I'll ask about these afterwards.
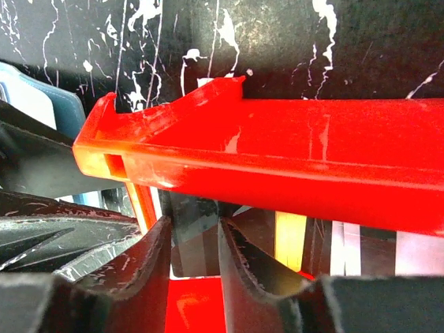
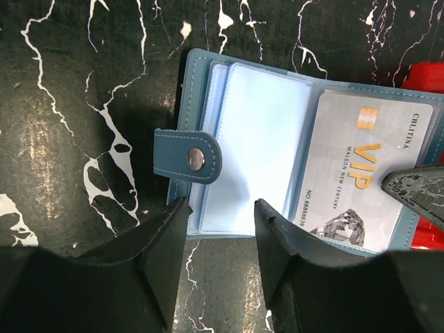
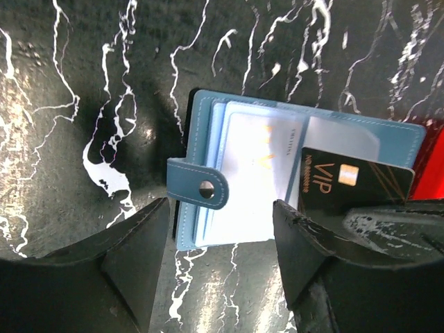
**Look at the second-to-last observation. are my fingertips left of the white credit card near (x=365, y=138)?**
Yes.

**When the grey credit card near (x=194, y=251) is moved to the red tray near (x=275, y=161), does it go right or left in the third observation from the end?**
Right.

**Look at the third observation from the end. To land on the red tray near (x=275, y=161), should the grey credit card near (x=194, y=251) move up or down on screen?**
Up.

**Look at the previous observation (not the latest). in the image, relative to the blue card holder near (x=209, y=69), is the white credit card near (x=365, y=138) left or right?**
Right.

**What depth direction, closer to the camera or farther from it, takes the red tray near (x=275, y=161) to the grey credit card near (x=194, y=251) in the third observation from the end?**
Farther.

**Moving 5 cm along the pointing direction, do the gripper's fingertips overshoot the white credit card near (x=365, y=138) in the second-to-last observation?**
Yes.

